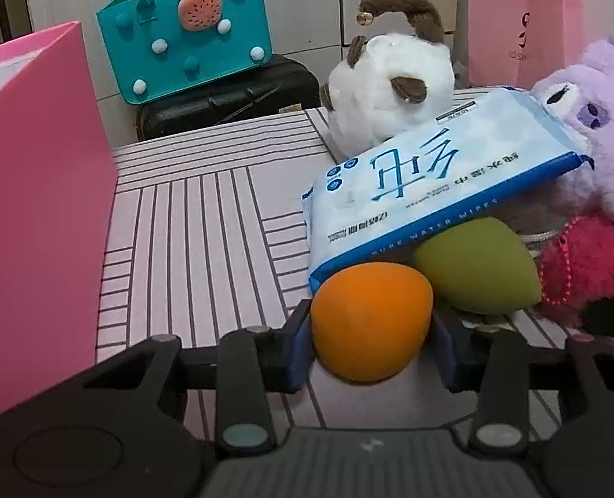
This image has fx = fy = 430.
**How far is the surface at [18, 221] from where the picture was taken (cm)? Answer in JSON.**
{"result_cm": 12.2}

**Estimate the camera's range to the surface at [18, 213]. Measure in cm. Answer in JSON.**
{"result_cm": 12.2}

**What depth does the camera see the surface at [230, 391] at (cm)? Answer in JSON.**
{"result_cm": 8.2}

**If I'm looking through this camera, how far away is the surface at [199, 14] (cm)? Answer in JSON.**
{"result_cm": 63.6}

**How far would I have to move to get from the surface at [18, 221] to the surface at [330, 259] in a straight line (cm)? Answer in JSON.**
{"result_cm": 11.8}

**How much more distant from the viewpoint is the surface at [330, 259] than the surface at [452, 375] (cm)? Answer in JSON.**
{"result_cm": 6.6}

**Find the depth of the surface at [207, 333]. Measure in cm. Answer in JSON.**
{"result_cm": 17.7}

